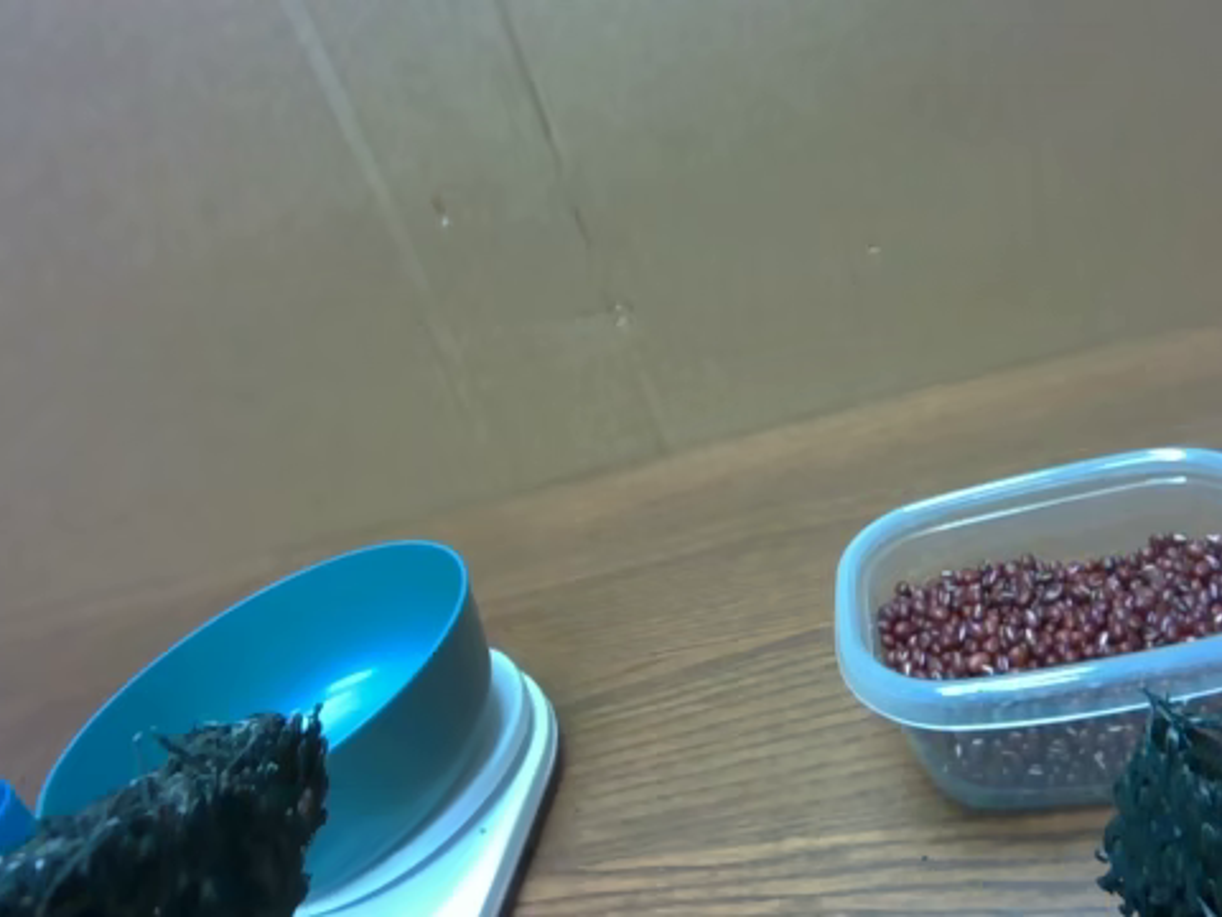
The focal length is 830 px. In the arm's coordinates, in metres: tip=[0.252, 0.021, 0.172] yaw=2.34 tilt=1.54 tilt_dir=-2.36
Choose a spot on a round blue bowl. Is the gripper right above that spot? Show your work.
Round blue bowl: pixel (357, 640)
Where the gripper would land: below the picture
Gap right in the picture ≈ -0.234 m
Gap up in the picture ≈ 0.252 m
Picture right, in the arm's axes = (cos(yaw), sin(yaw)) = (cos(2.34), sin(2.34)) = (-0.696, 0.718)
Picture up, in the arm's axes = (-sin(yaw), cos(yaw)) = (-0.718, -0.696)
Move = gap right × picture right + gap up × picture up = -0.234 × (-0.696, 0.718) + 0.252 × (-0.718, -0.696) = (-0.018, -0.343) m
Target = tip + move = (0.252, 0.021) + (-0.018, -0.343) = (0.234, -0.322) m
Length of the move = √((-0.018)² + (-0.343)²) = 0.343 m
Lined up (within 0.02 m)? 0.343 ≥ 0.02, so no
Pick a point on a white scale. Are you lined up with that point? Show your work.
White scale: pixel (446, 869)
Where the gripper would land: below the picture
Gap right in the picture ≈ -0.167 m
Gap up in the picture ≈ 0.139 m
Picture right, in the arm's axes = (cos(yaw), sin(yaw)) = (cos(2.34), sin(2.34)) = (-0.696, 0.718)
Picture up, in the arm's axes = (-sin(yaw), cos(yaw)) = (-0.718, -0.696)
Move = gap right × picture right + gap up × picture up = -0.167 × (-0.696, 0.718) + 0.139 × (-0.718, -0.696) = (0.016, -0.217) m
Target = tip + move = (0.252, 0.021) + (0.016, -0.217) = (0.268, -0.196) m
Length of the move = √(0.016² + (-0.217)²) = 0.218 m
Lined up (within 0.02 m)? 0.218 ≥ 0.02, so no
